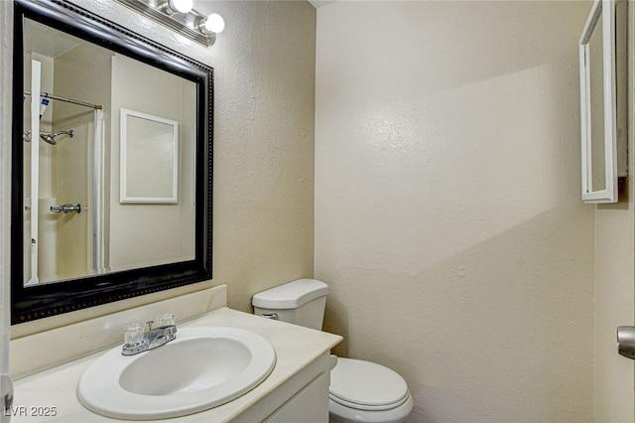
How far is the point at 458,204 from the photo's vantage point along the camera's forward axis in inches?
60.4

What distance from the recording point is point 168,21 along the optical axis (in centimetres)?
110

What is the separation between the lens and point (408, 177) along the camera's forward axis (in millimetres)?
1647

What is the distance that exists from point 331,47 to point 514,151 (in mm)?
1144

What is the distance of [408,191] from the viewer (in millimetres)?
1648

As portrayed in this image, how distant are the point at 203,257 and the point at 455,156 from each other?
1228mm

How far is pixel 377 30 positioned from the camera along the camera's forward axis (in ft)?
5.67

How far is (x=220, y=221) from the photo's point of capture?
132cm

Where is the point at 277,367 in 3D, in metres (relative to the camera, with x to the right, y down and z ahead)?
(-0.11, 0.41, 0.85)

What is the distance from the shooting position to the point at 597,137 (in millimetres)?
1044

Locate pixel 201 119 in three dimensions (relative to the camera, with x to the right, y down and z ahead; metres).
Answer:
(-0.45, -0.35, 1.24)

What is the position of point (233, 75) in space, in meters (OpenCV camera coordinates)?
(-0.36, -0.58, 1.38)

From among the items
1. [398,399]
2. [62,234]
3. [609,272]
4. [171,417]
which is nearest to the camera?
[171,417]

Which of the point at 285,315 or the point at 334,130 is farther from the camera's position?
the point at 334,130

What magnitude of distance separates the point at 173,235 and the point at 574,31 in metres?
1.81

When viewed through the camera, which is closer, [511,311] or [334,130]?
[511,311]

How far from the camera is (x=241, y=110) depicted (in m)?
1.42

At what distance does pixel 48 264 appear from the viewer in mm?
854

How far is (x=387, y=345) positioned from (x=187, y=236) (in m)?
1.17

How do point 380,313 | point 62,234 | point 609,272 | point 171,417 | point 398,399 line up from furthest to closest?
point 380,313, point 398,399, point 609,272, point 62,234, point 171,417

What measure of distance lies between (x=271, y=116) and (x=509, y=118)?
1099 millimetres

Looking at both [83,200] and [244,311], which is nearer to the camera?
[83,200]

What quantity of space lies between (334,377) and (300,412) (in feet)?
2.10
